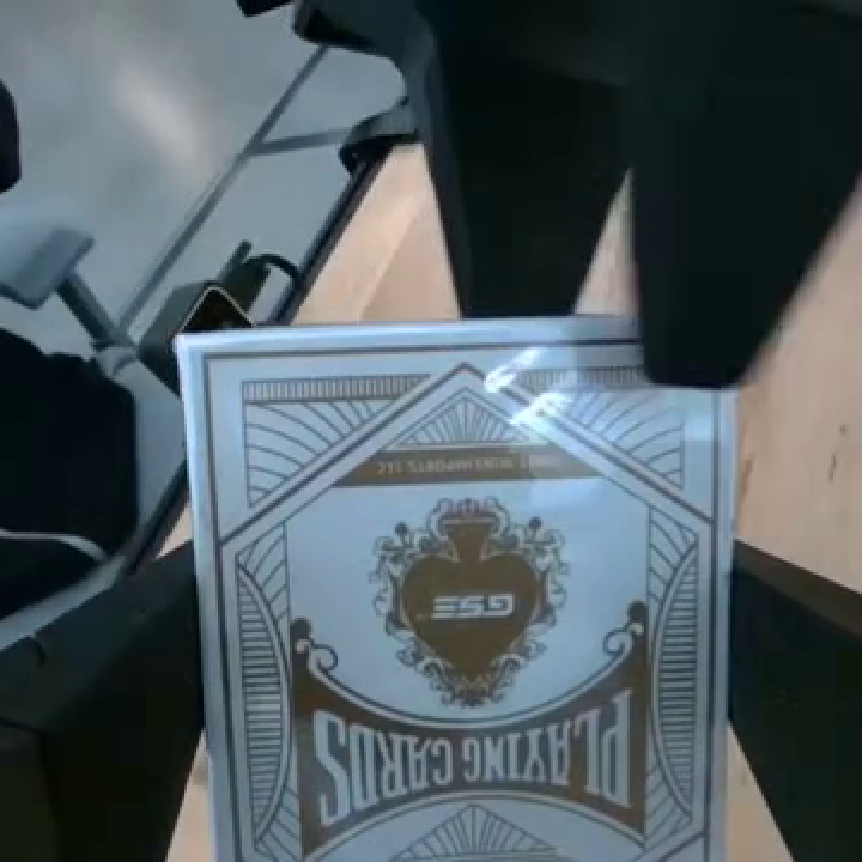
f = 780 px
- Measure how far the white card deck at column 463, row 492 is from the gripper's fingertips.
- 0.022 m.
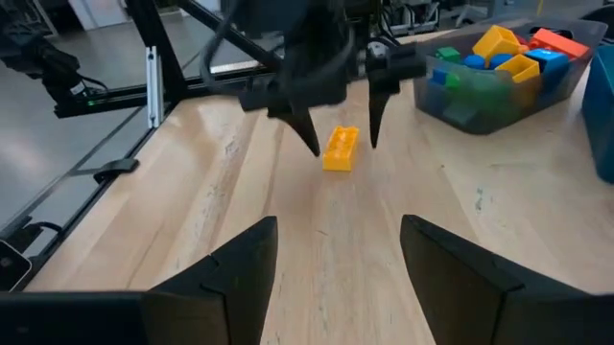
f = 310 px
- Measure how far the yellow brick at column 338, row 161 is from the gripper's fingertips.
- 0.247 m.
